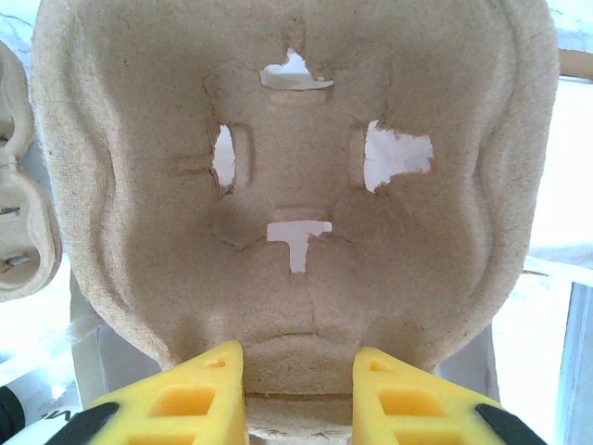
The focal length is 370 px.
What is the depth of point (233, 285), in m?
0.103
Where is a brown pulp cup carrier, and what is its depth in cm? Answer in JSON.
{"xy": [296, 139], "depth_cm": 12.3}
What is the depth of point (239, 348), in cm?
8.7
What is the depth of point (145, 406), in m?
0.064
